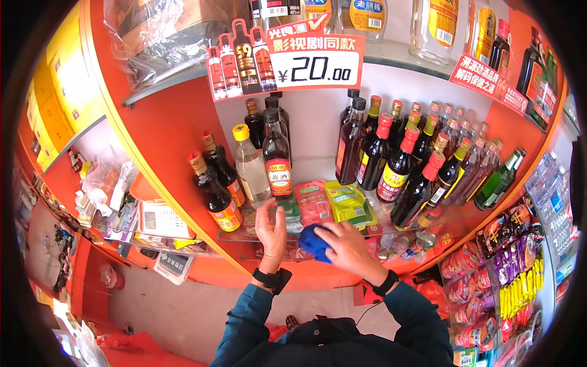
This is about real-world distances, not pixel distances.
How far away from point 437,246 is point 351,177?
67.4 cm

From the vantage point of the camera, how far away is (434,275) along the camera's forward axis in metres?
0.92

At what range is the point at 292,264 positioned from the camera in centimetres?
143.8

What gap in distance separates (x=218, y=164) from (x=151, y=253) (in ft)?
2.93

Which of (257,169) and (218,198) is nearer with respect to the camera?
(218,198)

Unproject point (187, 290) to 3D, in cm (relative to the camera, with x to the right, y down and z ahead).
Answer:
(-90.8, 86.7, 114.5)

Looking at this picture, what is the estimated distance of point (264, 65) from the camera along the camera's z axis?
0.15 meters

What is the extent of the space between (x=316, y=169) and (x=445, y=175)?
0.45 meters

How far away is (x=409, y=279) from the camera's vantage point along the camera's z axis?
98.4cm

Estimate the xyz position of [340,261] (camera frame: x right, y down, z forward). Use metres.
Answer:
(0.086, 0.162, 0.363)

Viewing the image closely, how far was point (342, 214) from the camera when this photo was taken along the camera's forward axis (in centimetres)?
63.6

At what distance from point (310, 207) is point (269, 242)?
289mm

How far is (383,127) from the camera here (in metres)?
0.39

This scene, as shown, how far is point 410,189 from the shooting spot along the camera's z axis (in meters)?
0.37

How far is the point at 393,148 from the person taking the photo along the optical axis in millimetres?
465

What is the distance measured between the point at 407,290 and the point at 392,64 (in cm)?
38.6

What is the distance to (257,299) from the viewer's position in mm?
345

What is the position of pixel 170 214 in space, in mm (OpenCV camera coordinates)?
(-359, 84, 430)

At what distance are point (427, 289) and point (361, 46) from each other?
1.34 metres
